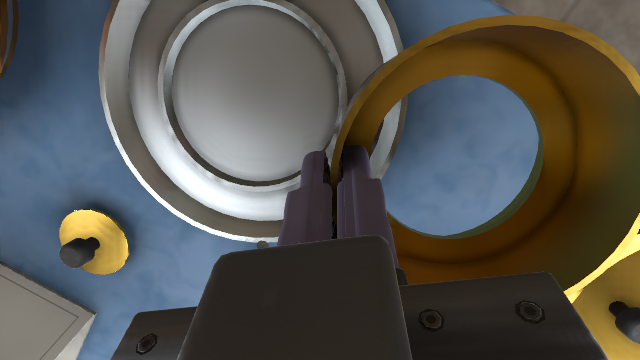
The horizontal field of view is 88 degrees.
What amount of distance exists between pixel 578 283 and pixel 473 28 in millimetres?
109

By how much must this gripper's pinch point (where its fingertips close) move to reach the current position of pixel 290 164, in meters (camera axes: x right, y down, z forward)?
(-0.031, -0.008, 0.089)

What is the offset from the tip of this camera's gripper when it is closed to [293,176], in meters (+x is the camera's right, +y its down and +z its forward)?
(-0.029, 0.001, 0.087)

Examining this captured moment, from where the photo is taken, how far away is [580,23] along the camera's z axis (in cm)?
89.4

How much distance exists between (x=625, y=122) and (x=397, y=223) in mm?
101

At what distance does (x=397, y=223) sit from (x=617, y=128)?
99mm

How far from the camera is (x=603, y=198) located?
141mm

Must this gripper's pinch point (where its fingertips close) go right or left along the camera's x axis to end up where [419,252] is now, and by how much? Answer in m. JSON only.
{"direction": "right", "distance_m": 0.045}

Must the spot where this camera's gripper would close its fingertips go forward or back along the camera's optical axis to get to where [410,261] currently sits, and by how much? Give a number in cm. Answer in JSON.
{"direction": "forward", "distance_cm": 2.0}

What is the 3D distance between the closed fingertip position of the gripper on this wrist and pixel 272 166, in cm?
10.2

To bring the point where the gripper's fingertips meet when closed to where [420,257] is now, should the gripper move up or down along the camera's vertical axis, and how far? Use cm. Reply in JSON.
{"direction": "down", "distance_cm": 4.6}

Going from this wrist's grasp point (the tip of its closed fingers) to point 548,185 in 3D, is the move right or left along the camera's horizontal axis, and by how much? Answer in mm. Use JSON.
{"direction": "right", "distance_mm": 105}

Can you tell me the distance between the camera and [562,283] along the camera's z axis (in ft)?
0.453

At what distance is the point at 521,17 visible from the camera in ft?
0.358

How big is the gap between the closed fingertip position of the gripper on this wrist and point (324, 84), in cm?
9.4

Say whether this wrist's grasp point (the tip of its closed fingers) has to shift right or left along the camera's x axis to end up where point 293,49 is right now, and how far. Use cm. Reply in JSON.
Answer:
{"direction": "left", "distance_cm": 2.7}

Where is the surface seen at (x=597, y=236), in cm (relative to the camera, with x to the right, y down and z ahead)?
(11.6, 2.4, 13.8)

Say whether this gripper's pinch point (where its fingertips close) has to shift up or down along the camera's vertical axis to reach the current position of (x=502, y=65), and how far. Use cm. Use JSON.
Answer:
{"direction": "up", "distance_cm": 4.9}

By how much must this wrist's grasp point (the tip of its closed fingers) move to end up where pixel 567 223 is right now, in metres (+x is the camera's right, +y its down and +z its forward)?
(0.108, 0.024, -0.002)

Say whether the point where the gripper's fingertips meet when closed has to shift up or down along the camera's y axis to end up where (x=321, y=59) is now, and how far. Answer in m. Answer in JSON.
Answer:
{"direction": "up", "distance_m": 0.078}
